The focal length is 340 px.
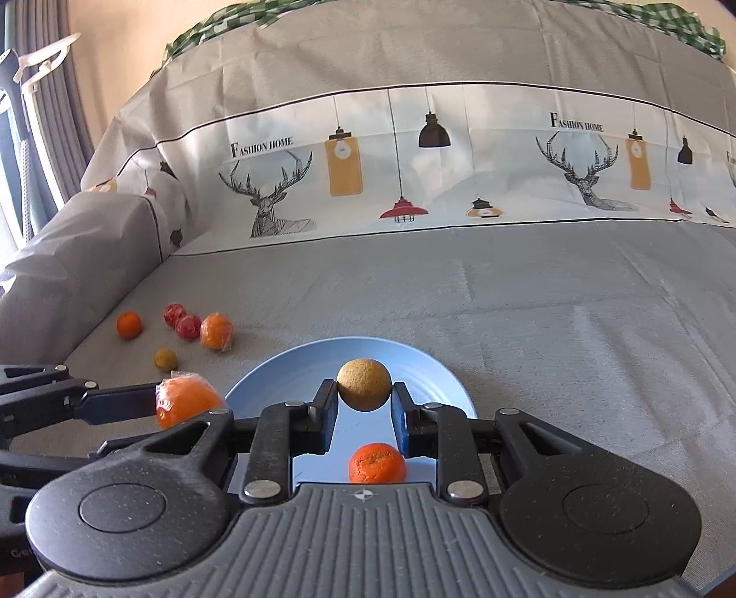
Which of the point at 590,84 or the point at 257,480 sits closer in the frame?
the point at 257,480

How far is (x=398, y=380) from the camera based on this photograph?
289 millimetres

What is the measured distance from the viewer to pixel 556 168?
549 mm

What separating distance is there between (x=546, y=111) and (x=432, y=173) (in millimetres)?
266

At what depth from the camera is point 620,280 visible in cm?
35.3

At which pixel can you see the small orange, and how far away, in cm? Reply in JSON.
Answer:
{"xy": [377, 462], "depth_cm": 20.2}

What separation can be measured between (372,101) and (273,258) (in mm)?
334

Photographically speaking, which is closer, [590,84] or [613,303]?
[613,303]

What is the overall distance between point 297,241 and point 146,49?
79.2cm

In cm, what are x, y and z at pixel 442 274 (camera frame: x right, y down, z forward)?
(9.7, -4.2, 41.9)

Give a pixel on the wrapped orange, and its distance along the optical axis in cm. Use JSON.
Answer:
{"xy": [186, 400], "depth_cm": 15.2}

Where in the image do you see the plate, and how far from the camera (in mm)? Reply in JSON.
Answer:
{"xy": [428, 368], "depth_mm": 273}

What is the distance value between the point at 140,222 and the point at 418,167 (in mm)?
493

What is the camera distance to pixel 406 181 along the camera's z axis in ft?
1.948

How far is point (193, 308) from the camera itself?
43.7 cm

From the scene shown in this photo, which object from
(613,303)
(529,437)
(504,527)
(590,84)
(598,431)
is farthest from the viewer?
(590,84)

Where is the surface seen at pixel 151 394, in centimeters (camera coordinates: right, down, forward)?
(-11.8, 4.8, 16.2)

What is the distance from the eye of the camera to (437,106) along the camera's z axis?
53.7 cm

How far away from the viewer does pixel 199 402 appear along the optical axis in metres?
0.156

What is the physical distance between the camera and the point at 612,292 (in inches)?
13.36
